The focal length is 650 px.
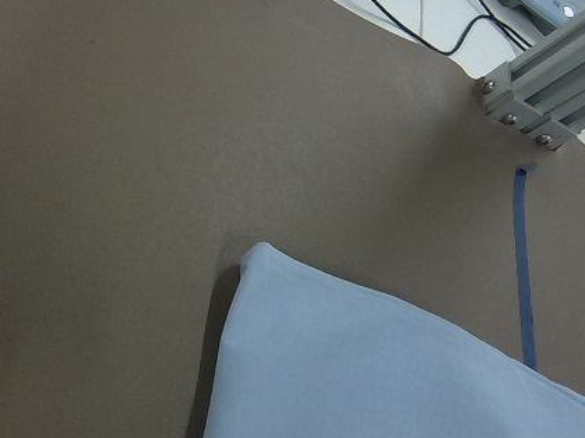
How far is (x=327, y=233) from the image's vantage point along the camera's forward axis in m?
0.329

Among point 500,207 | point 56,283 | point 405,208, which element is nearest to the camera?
point 56,283

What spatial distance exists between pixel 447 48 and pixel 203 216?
441mm

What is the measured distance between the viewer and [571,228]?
44.5 centimetres

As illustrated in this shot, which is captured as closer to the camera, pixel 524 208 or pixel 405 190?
pixel 405 190

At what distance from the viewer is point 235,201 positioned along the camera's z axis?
0.306 metres

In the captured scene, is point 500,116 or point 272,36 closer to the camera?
point 272,36

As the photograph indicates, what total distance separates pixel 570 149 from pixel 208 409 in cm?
34.5

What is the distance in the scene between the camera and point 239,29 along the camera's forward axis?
1.153ft

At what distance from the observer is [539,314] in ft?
1.287

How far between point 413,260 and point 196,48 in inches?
6.33

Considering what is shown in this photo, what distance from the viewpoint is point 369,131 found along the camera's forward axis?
376mm

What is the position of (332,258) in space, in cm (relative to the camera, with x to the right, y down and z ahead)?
(2.0, 2.0, 32.5)

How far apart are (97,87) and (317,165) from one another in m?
0.120

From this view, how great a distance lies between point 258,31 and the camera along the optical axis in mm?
359

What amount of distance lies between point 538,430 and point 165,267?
217mm

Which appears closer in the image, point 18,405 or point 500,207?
point 18,405

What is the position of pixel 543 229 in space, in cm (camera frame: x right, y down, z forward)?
(16.0, 0.6, 42.8)

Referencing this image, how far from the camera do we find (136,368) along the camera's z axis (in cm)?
24.9

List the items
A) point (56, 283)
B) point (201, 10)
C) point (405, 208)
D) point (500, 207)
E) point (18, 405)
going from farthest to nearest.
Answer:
1. point (500, 207)
2. point (405, 208)
3. point (201, 10)
4. point (56, 283)
5. point (18, 405)

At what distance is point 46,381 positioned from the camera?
0.753ft

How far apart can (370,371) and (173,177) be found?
0.128 metres

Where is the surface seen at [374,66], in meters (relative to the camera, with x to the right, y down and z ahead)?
(0.051, -0.094, 0.401)
